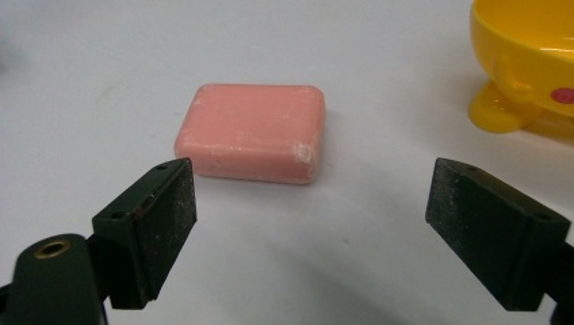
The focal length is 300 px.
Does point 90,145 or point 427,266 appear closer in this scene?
point 427,266

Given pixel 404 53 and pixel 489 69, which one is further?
pixel 404 53

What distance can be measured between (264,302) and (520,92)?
0.492 feet

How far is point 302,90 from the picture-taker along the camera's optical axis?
16.2cm

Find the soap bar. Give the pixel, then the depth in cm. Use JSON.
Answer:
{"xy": [252, 133], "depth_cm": 14.9}

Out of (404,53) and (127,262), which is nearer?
(127,262)

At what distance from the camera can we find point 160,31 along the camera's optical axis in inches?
10.30

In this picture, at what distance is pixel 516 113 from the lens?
15.7 centimetres

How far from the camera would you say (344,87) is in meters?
0.197

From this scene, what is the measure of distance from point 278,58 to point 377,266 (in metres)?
0.160

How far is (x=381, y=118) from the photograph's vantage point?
0.180 metres

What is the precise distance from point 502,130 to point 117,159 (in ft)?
0.760

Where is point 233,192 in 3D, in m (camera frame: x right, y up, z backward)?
(-0.030, -0.017, -0.164)

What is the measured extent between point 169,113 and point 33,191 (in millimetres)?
96

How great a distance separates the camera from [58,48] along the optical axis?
0.900 feet

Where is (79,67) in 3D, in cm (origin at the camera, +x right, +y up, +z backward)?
(-18.0, 8.2, -25.3)

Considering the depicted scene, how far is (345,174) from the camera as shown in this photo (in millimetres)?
162

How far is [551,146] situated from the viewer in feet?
0.512
